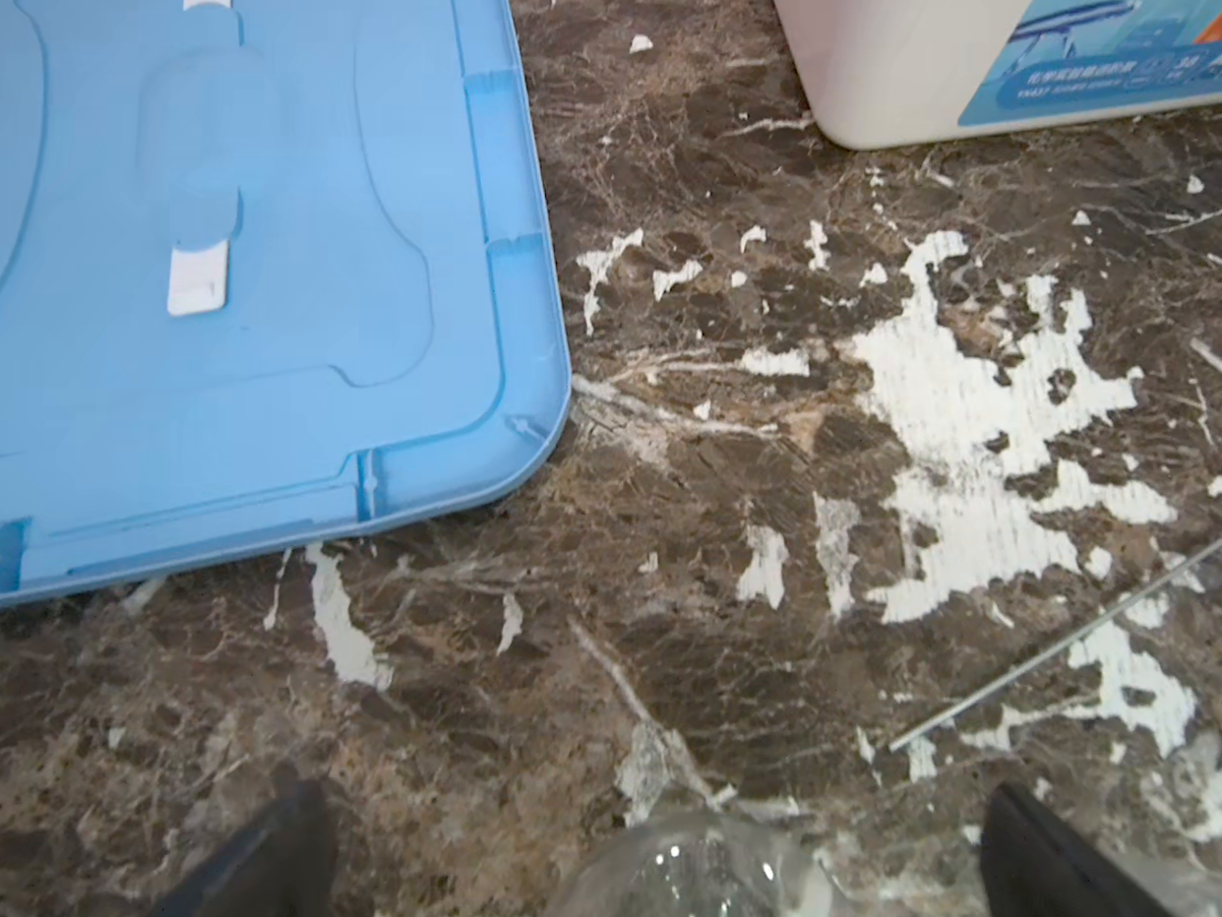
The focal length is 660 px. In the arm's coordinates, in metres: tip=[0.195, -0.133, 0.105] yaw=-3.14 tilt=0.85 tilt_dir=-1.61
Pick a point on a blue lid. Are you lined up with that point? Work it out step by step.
Blue lid: pixel (172, 310)
Going straight down, the gripper lands at: (625, 778)
Error right in the image ~ -0.156 m
Error up in the image ~ 0.136 m
Image right, in the arm's axes = (cos(yaw), sin(yaw)) = (cos(-3.14), sin(-3.14)) = (-1.000, -0.002)
Image up, in the arm's axes = (-sin(yaw), cos(yaw)) = (0.002, -1.000)
Move = error right * image right + error up * image up = -0.156 * (-1.000, -0.002) + 0.136 * (0.002, -1.000) = (0.156, -0.136) m
Target = tip + move = (0.195, -0.133) + (0.156, -0.136) = (0.351, -0.269) m
Distance to move = sqrt(0.156**2 + (-0.136)**2) = 0.207 m
Lined up (within 0.02 m)? 0.207 >= 0.02, so no
